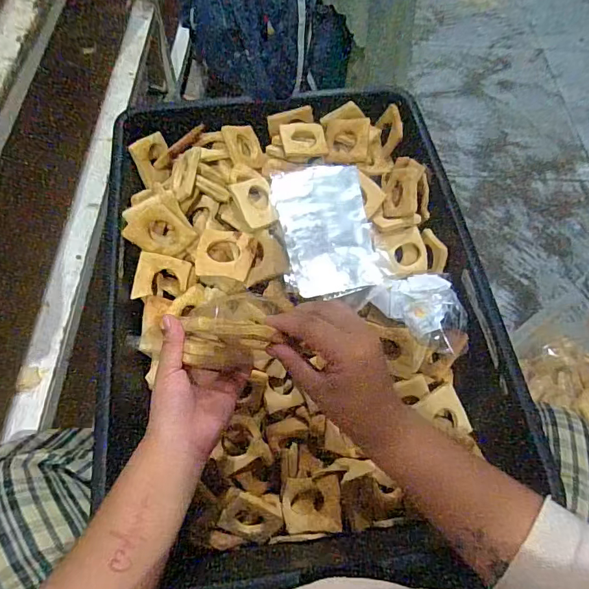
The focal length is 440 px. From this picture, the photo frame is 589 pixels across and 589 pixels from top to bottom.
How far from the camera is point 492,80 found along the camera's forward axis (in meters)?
1.34

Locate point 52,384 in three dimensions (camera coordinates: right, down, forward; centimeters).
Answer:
(-32.4, 12.1, 58.3)

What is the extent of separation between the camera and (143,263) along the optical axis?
47.8 centimetres

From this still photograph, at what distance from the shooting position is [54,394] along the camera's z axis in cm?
58.4

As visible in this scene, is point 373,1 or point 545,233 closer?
point 373,1

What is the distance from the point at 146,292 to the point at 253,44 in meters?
0.62

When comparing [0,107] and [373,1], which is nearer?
[0,107]

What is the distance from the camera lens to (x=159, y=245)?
488mm

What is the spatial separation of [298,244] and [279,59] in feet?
1.80

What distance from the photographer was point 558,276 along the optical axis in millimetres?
1067

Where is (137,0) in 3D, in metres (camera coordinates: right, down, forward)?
(-0.353, -0.661, 0.981)

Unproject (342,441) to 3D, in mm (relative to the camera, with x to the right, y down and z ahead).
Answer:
(51, 157, 465)

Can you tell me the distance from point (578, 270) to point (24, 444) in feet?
3.85

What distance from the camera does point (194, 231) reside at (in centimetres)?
49.3

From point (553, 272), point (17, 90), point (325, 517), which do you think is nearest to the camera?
point (325, 517)

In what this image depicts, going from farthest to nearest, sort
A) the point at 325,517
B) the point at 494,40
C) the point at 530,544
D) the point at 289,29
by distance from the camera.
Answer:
the point at 494,40 → the point at 289,29 → the point at 325,517 → the point at 530,544

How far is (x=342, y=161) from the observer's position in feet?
1.82

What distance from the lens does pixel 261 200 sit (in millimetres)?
522

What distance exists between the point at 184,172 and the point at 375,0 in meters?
0.63

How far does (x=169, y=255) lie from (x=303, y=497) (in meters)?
0.30

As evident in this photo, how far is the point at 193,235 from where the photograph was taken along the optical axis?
1.615 feet

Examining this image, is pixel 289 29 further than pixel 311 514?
Yes

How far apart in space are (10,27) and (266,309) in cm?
46.0
